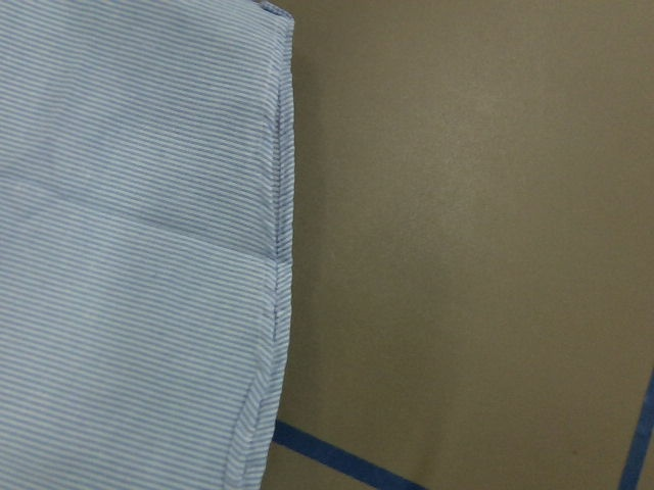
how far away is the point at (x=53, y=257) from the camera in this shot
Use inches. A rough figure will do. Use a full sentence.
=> The point at (x=53, y=257) lies at roughly 8 in from the camera.
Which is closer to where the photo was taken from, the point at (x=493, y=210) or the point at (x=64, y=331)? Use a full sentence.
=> Of the point at (x=493, y=210) and the point at (x=64, y=331), the lower depth value goes to the point at (x=64, y=331).
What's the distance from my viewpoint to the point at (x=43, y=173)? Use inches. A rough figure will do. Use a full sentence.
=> From the viewpoint of this photo, the point at (x=43, y=173) is 9 in away.
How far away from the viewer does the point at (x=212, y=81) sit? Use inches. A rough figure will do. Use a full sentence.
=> By my estimate, the point at (x=212, y=81) is 9 in from the camera.
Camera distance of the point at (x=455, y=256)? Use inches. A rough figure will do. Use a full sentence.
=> The camera is separated from the point at (x=455, y=256) by 10 in.
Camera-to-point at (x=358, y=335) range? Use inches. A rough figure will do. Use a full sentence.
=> The distance between the lens and the point at (x=358, y=335) is 9 in.
